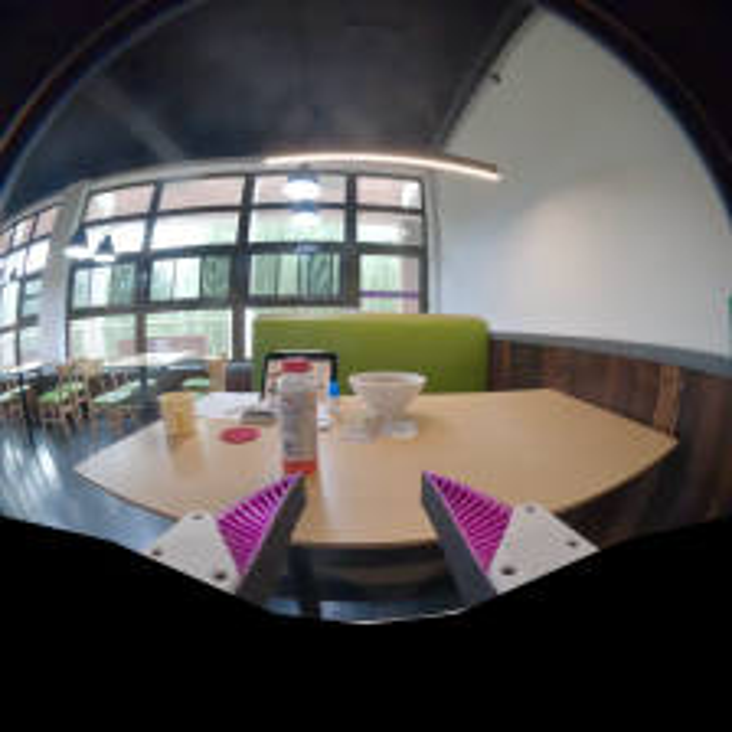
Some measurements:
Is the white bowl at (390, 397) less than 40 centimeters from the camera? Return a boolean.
False
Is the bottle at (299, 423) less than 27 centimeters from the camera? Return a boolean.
False
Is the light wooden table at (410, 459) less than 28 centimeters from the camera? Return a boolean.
False
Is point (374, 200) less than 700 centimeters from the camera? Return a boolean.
True
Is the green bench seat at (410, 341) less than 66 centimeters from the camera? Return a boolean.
False
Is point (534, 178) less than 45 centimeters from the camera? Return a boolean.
False
